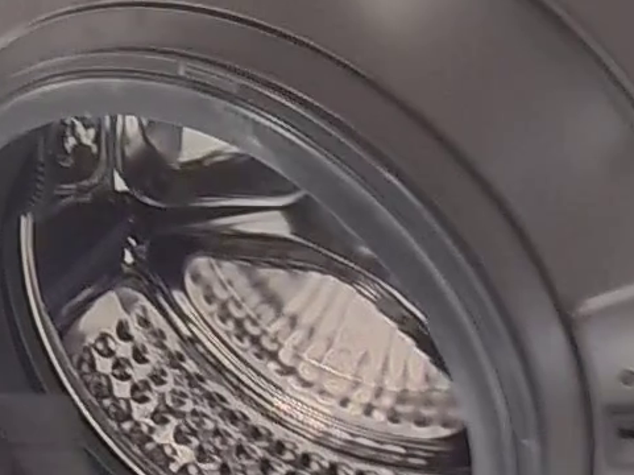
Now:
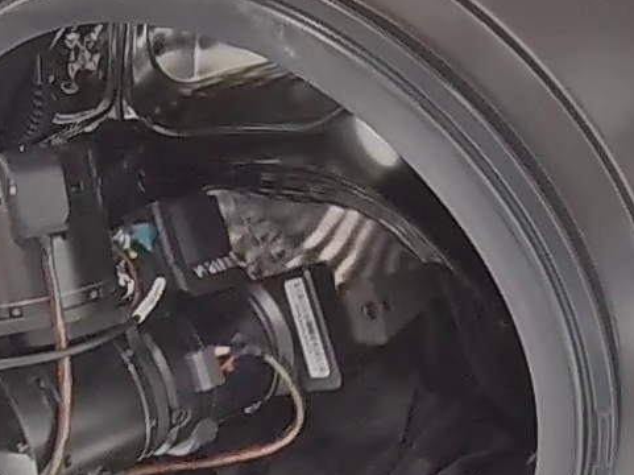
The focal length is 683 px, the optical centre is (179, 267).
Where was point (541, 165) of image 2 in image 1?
[463, 233]
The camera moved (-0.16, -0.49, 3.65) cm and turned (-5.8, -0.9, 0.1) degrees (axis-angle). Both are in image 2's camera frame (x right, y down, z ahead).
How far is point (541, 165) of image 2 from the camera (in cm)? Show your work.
Same point in image 1: (463, 233)
Lens distortion: too large to triangulate
Estimated depth ≈ 16.0 cm
